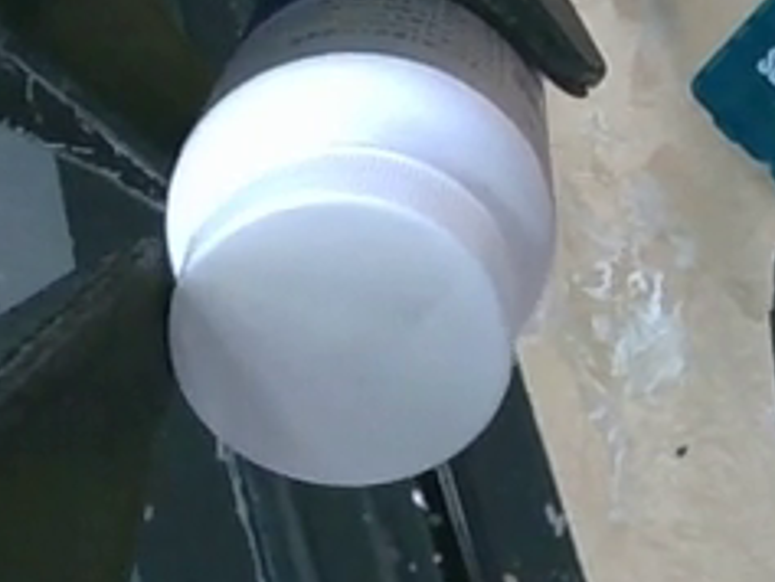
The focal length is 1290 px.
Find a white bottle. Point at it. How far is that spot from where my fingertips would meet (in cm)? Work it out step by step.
Where the fingertips would meet: at (471, 266), depth ≈ 14.9 cm
White bottle: at (361, 197), depth ≈ 13.7 cm
Forward = object depth − fingertip depth = 13.7 − 14.9 = -1.2 cm
Right of the fingertips ≈ -1.2 cm
Down from the fingertips ≈ -0.9 cm
Distance = √(forward² + right² + down²) = √((-1.2)² + (-1.2)² + (-0.9)²) = 1.9 cm
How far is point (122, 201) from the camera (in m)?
0.432
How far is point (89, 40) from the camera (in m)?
0.201
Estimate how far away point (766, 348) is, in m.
0.320
